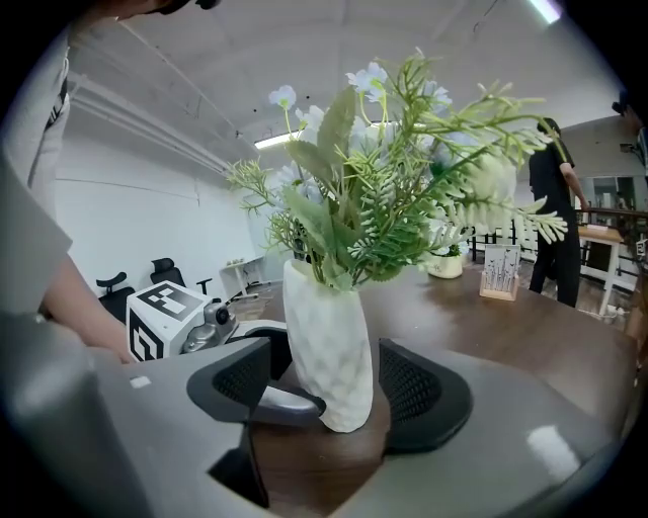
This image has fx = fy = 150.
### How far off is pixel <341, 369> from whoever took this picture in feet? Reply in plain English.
0.3 ft or so.

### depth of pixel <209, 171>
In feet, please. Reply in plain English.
8.7 ft.

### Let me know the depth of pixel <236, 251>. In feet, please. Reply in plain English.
It's about 10.8 ft away.

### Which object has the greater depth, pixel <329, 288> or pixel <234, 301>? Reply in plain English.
It's pixel <234, 301>.

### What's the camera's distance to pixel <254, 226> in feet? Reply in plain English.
Estimated at 12.1 ft.

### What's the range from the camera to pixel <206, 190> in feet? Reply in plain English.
Approximately 8.4 ft.

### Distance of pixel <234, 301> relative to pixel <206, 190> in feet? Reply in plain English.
7.9 ft or so.

